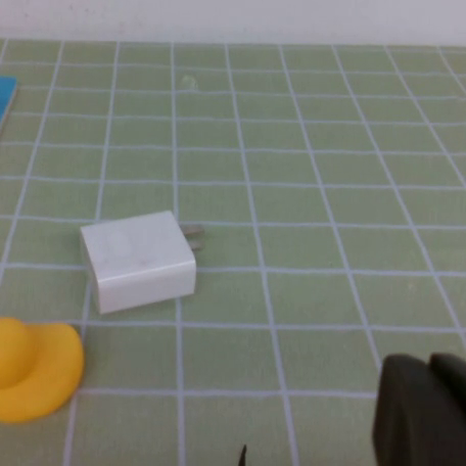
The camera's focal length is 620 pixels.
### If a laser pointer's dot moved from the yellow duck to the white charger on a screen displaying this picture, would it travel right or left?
right

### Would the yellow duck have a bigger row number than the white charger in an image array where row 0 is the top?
yes

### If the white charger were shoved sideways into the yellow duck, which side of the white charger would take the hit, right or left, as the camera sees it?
left

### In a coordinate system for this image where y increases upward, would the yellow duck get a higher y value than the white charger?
no

